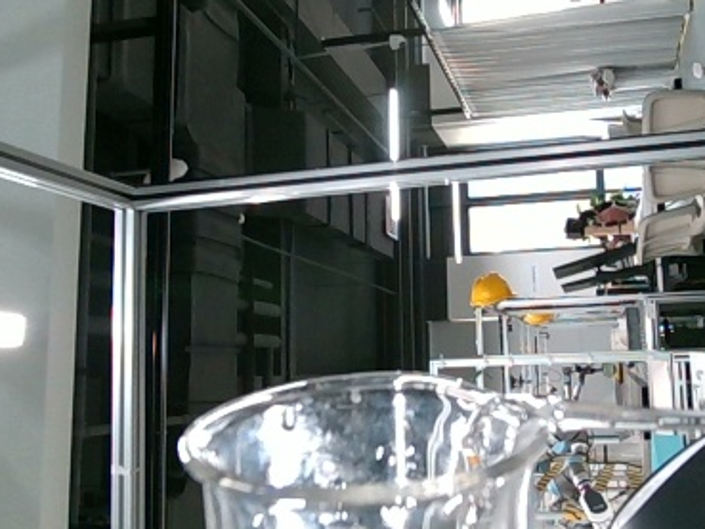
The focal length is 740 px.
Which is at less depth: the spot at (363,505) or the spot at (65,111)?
the spot at (363,505)

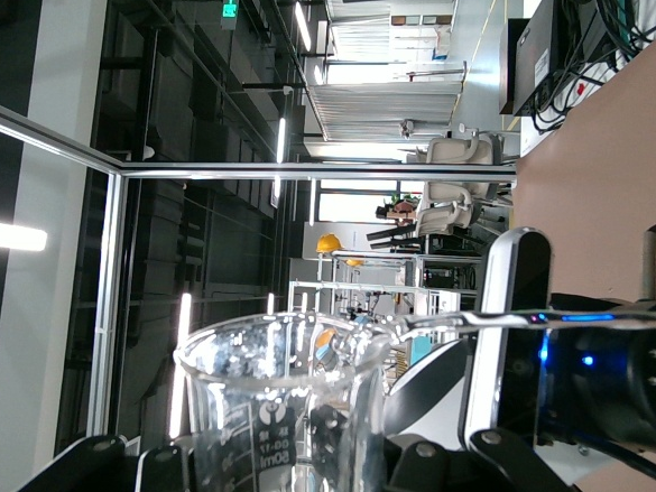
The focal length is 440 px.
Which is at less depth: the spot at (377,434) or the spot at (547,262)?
the spot at (377,434)

